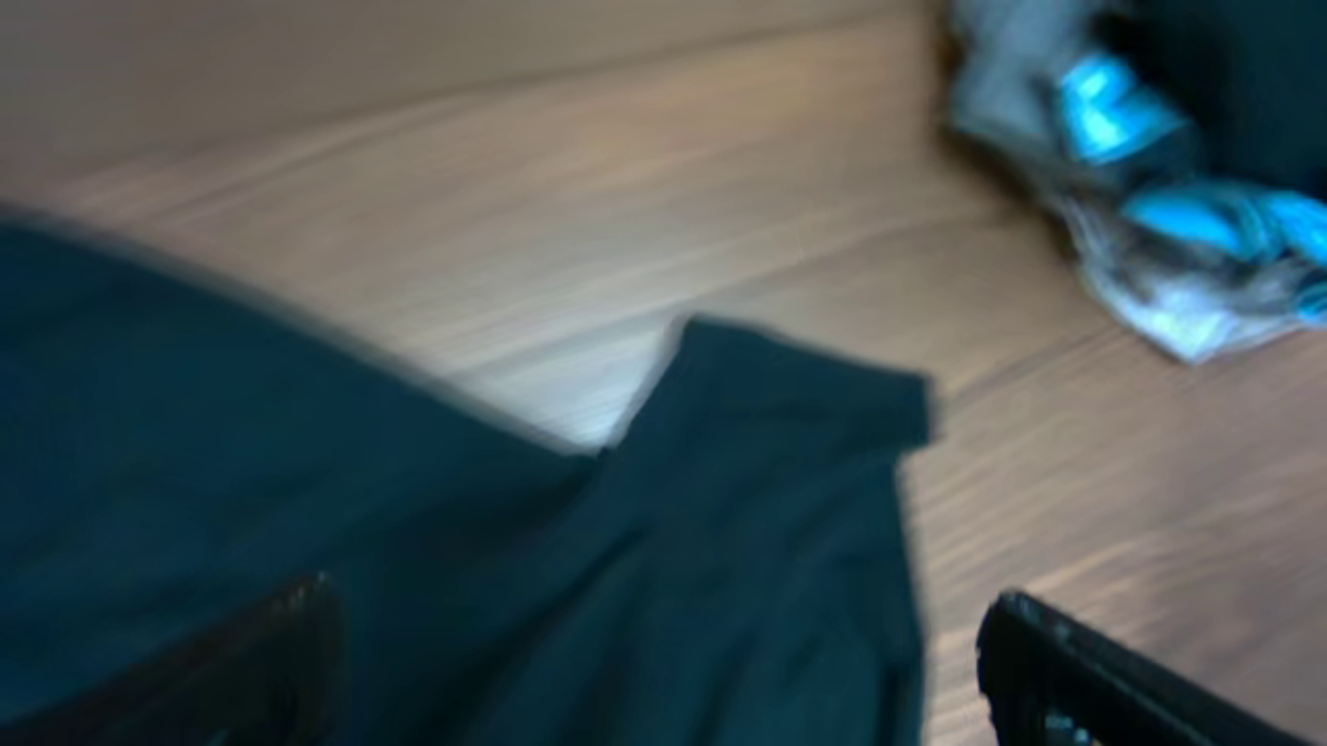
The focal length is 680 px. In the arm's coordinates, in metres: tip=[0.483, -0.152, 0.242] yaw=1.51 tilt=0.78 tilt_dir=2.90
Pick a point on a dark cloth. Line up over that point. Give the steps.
Dark cloth: at (643, 593)
Where the gripper would land: (574, 593)
Error right in the image ≈ 0.033 m
Error up in the image ≈ 0.000 m
Image right, in the arm's axes = (cos(yaw), sin(yaw)) = (cos(1.51), sin(1.51)) = (0.061, 0.998)
Image up, in the arm's axes = (-sin(yaw), cos(yaw)) = (-0.998, 0.061)
Move = error right × image right + error up × image up = 0.033 × (0.061, 0.998) + 0.000 × (-0.998, 0.061) = (0.002, 0.033) m
Goal = tip + move = (0.483, -0.152) + (0.002, 0.033) = (0.485, -0.119) m
Distance to move = √(0.002² + 0.033²) = 0.033 m
Lined up before the move (within 0.02 m)? 0.033 ≥ 0.02, so no
